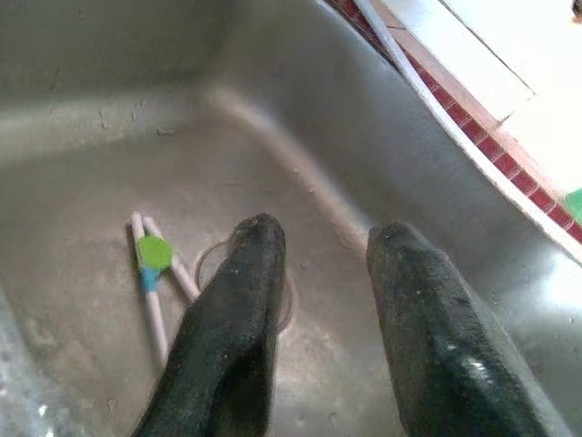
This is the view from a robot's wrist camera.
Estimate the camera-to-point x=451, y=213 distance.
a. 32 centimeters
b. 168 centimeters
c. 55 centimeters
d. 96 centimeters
a

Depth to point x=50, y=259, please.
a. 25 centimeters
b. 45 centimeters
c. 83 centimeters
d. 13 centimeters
a

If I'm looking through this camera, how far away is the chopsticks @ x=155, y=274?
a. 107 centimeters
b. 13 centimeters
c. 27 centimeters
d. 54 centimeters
c

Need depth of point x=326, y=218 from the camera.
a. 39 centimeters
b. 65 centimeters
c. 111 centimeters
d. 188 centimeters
a

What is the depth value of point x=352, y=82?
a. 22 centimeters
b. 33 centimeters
b

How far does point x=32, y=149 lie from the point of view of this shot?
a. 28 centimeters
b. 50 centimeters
a

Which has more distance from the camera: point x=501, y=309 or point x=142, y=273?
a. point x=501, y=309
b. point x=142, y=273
a

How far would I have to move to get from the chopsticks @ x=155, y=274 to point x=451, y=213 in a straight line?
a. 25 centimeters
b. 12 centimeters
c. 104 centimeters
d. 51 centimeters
a

